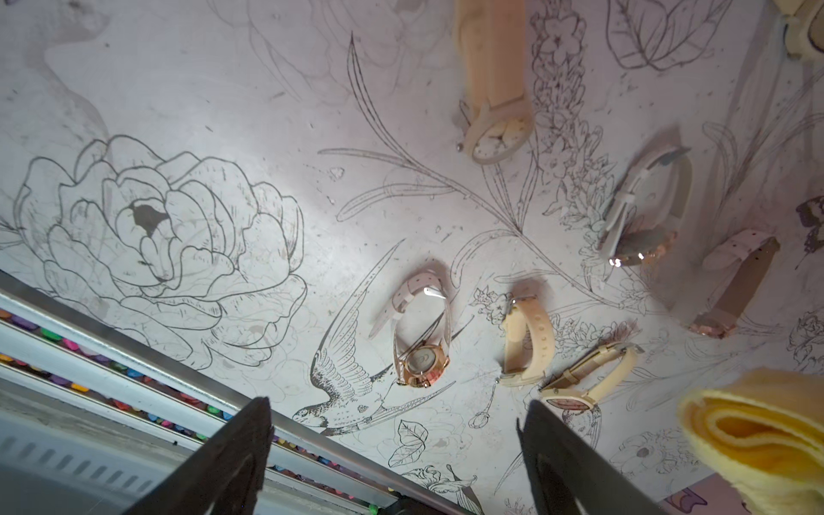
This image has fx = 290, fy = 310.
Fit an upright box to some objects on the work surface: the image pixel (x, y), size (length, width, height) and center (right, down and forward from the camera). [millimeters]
- wristwatch: [424, 363], [78, 48, 28], [4, 48, 188] mm

